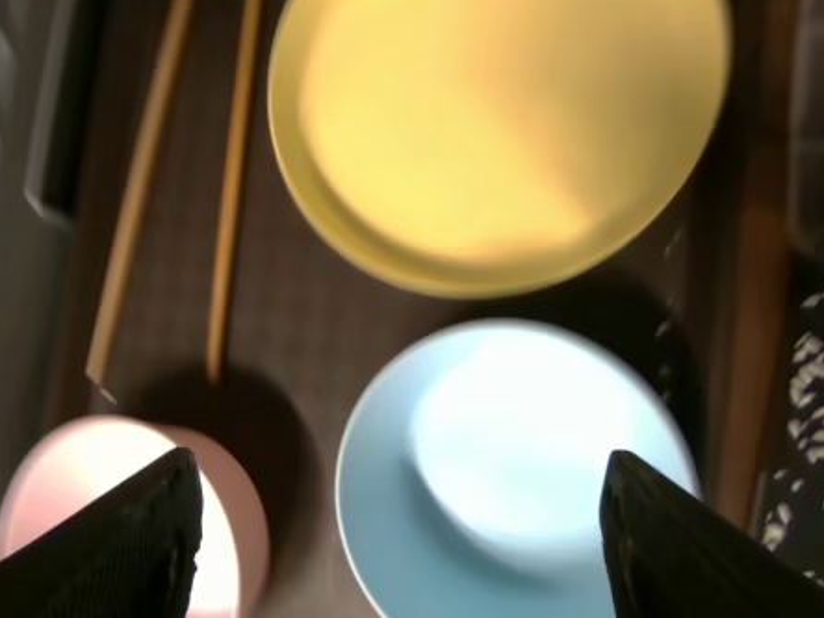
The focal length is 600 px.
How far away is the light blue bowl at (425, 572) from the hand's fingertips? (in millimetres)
156 millimetres
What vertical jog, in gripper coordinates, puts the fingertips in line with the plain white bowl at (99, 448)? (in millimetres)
down by 105 millimetres
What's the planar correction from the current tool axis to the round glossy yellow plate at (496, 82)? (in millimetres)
right by 43 millimetres and up by 42 millimetres
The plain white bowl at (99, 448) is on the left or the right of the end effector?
left
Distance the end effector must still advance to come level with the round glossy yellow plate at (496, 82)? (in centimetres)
19.9 centimetres
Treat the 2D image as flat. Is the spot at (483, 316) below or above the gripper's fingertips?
above
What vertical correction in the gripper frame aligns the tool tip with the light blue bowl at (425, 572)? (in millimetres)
down by 126 millimetres
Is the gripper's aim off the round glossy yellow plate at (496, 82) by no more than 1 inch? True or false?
false
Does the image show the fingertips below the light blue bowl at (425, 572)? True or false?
false
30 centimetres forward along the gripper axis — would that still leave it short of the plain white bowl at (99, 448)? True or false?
false
